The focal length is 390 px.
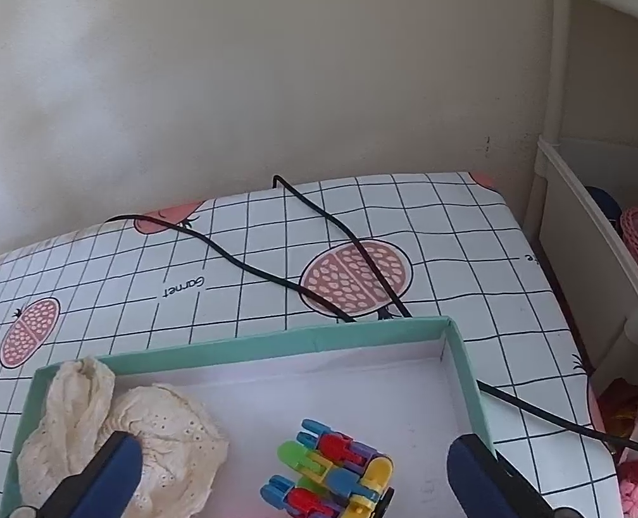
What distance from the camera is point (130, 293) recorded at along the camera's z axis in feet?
0.85

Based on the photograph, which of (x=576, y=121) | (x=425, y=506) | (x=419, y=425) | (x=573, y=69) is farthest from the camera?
(x=576, y=121)

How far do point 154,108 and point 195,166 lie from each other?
0.249 feet

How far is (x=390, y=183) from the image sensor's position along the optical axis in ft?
0.99

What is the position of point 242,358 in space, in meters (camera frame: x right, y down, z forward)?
(-0.037, 0.048, 0.180)

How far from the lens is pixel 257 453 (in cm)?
15.9

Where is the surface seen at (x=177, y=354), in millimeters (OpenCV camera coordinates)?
(-69, 46, 178)

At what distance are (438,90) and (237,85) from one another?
0.18 meters

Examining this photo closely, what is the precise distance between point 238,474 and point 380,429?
68 mm

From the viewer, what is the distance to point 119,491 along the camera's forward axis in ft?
0.25

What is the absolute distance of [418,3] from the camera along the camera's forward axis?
0.27 m

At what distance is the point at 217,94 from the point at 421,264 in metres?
0.24

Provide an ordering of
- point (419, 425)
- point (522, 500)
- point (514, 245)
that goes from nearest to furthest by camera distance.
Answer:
point (522, 500) < point (419, 425) < point (514, 245)

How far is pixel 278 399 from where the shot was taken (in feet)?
0.58

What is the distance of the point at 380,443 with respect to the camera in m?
0.16

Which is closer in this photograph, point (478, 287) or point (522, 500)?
point (522, 500)

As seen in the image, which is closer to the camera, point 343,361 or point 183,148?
point 343,361

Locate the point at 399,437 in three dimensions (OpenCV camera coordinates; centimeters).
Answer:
(3.7, 7.8, 15.8)

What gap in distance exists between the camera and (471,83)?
31.7 centimetres

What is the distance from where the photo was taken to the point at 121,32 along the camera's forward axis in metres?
0.28

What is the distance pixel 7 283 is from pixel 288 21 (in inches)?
14.27

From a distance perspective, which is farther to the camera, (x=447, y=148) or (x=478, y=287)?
(x=447, y=148)

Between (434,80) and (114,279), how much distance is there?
12.65 inches
